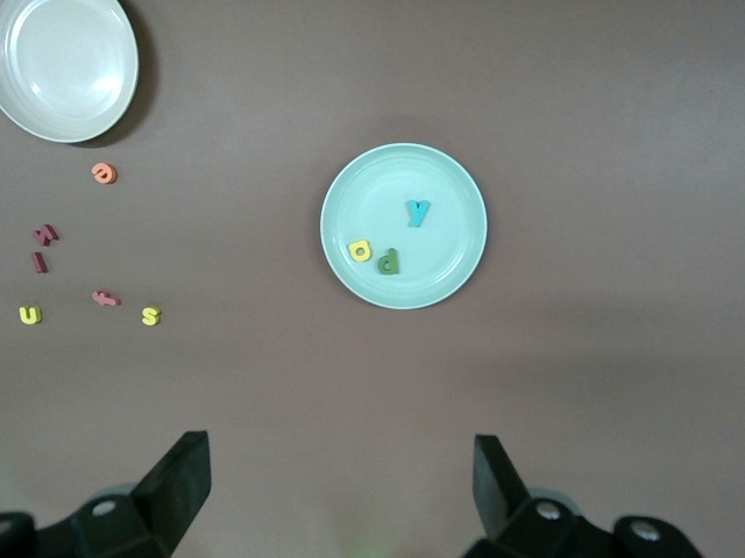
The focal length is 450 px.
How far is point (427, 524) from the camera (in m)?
0.647
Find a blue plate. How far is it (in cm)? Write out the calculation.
Position in the image: (404, 212)
Opposite edges: (320, 226), (485, 226)
Apparent span = 485 - 320 = 165 px
True span ≈ 19.8 cm
Distance = focal length · true span / apparent span = 450 · 19.8 / 165 = 54.0 cm
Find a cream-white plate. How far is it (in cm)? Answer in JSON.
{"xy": [68, 57], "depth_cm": 55.1}
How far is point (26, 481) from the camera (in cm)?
69.1
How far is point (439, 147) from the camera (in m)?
0.542
